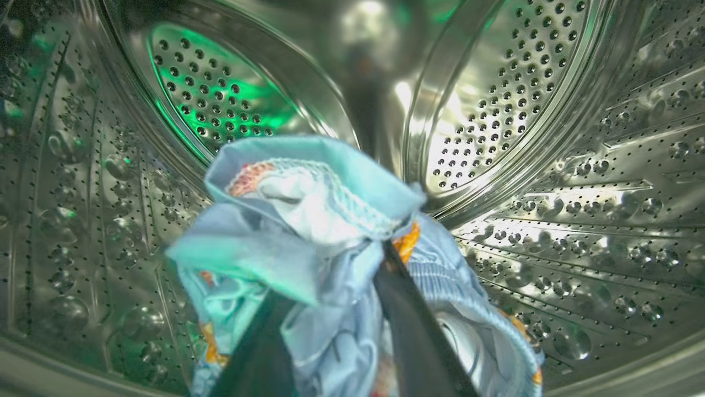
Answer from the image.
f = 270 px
Judging by depth only, is the spot at pixel [627, 219] nearer to the viewer than the spot at pixel [633, 317]? Write 1 for yes and 0 for no. 0
how far away is the spot at pixel [99, 26] from the camera in this shot
I need it in m. ~0.21 m
What's the camera depth reading for the spot at pixel [630, 264]? I need it in m. ~0.18 m
